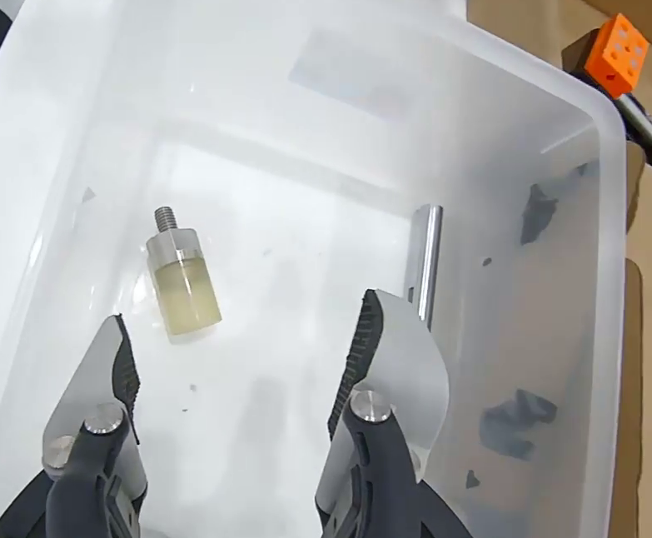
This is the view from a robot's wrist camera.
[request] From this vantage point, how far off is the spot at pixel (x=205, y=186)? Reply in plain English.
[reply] The distance from the camera to the spot at pixel (x=205, y=186) is 8.4 in.
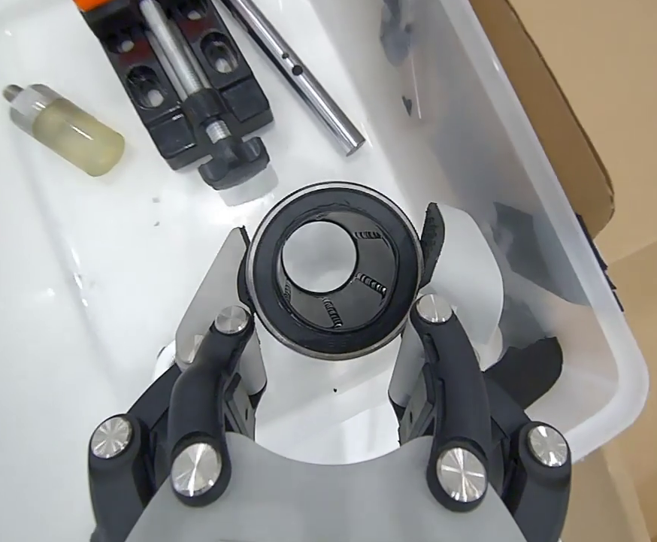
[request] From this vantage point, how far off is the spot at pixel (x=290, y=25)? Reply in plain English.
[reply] The distance from the camera to the spot at pixel (x=290, y=25) is 7.6 in.
